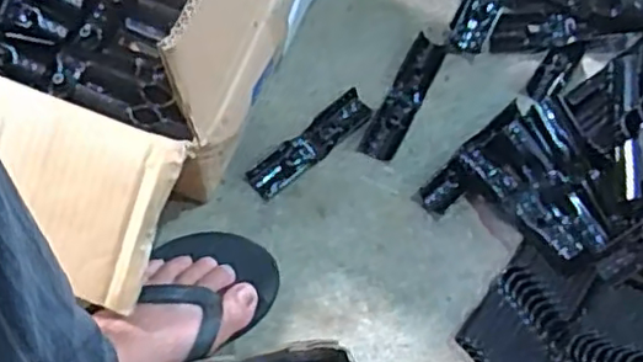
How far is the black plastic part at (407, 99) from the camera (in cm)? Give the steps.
Endpoints: (434, 40), (373, 159)
Physical size ≈ 12.4 cm
Size in the image = √((434 − 373)² + (159 − 40)²) = 134 px
Focal length ≈ 760 px
Depth = focal length × physical size ÷ size in the image = 760 × 12.4 ÷ 134 = 70.3 cm
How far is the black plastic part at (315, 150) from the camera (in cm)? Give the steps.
Endpoints: (253, 190), (363, 102)
Physical size ≈ 12.8 cm
Size in the image = √((363 − 253)² + (190 − 102)²) = 141 px
Depth = focal length × physical size ÷ size in the image = 760 × 12.8 ÷ 141 = 69.0 cm
